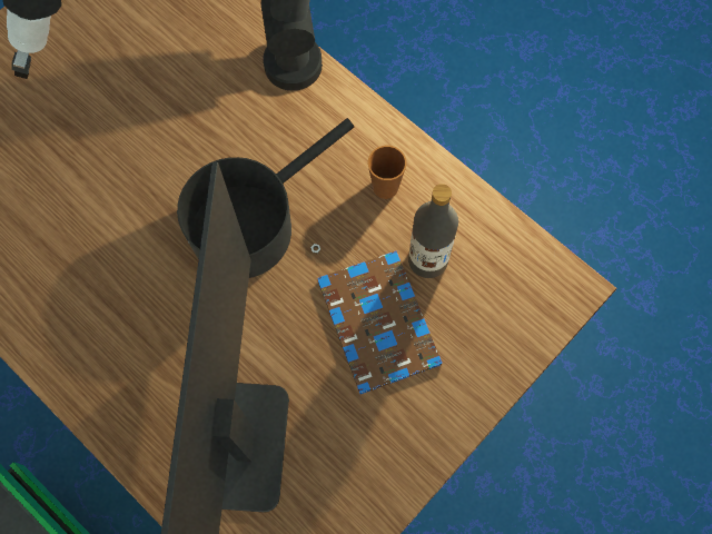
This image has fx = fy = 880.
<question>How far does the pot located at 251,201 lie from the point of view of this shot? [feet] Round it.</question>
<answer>About 6 feet</answer>
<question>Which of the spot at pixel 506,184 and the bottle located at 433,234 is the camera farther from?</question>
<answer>The spot at pixel 506,184</answer>
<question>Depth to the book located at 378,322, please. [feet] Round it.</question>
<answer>About 5 feet</answer>
